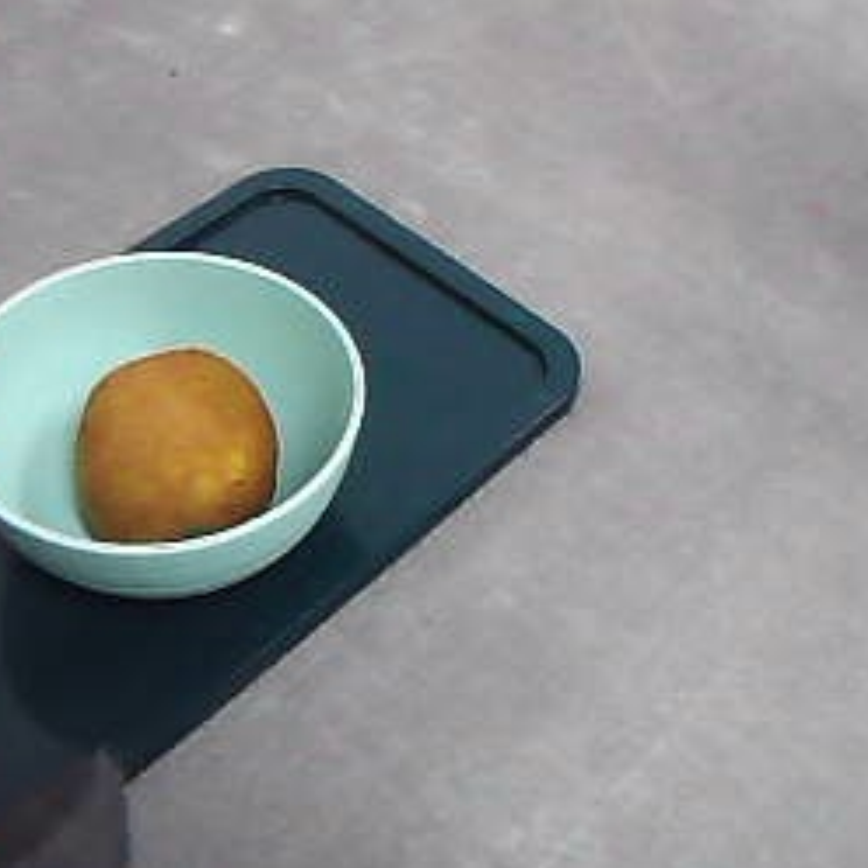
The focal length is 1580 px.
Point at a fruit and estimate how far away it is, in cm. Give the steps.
Position in the image: (176, 432)
Opposite edges: (78, 444), (278, 444)
Span in the image = 278 - 78 = 200 px
Actual span: about 5.9 cm
Distance from the camera = focal length * actual span / span in the image = 1580 * 5.9 / 200 = 46.6 cm
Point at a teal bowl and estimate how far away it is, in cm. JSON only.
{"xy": [19, 379], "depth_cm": 49.2}
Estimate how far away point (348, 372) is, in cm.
49.6
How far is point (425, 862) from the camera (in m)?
0.45
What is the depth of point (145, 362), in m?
0.50
